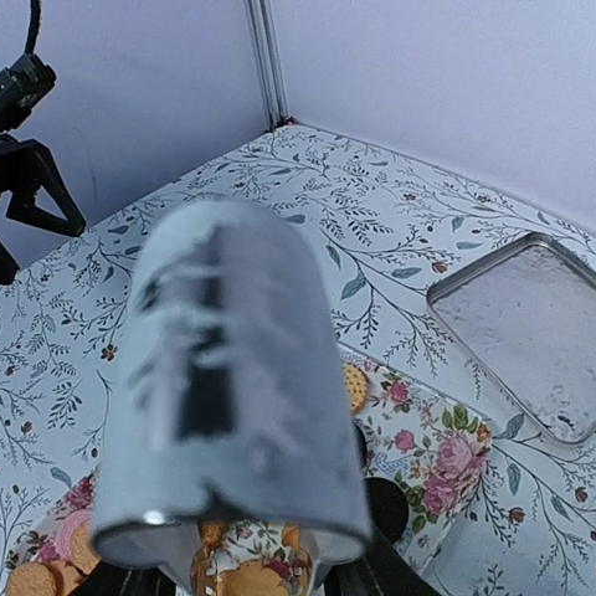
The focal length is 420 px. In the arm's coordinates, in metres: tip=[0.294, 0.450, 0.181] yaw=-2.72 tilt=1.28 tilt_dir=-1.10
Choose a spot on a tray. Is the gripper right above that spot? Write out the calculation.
Tray: pixel (545, 325)
Where the gripper would land: (248, 511)
Offset right in the picture ≈ 0.232 m
Offset up in the picture ≈ 0.166 m
Picture right, in the arm's axes = (cos(yaw), sin(yaw)) = (cos(-2.72), sin(-2.72)) = (-0.912, -0.409)
Picture up, in the arm's axes = (-sin(yaw), cos(yaw)) = (0.409, -0.912)
Move = offset right × picture right + offset up × picture up = 0.232 × (-0.912, -0.409) + 0.166 × (0.409, -0.912) = (-0.144, -0.246) m
New position = tip + move = (0.294, 0.450) + (-0.144, -0.246) = (0.150, 0.204) m
Distance to move = √((-0.144)² + (-0.246)²) = 0.285 m
Lined up (within 0.02 m)? 0.285 ≥ 0.02, so no
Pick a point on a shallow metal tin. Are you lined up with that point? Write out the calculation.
Shallow metal tin: pixel (487, 266)
Where the gripper would land: (248, 511)
Offset right in the picture ≈ 0.209 m
Offset up in the picture ≈ 0.249 m
Picture right, in the arm's axes = (cos(yaw), sin(yaw)) = (cos(-2.72), sin(-2.72)) = (-0.912, -0.409)
Picture up, in the arm's axes = (-sin(yaw), cos(yaw)) = (0.409, -0.912)
Move = offset right × picture right + offset up × picture up = 0.209 × (-0.912, -0.409) + 0.249 × (0.409, -0.912) = (-0.089, -0.313) m
New position = tip + move = (0.294, 0.450) + (-0.089, -0.313) = (0.205, 0.137) m
Distance to move = √((-0.089)² + (-0.313)²) = 0.325 m
Lined up (within 0.02 m)? 0.325 ≥ 0.02, so no
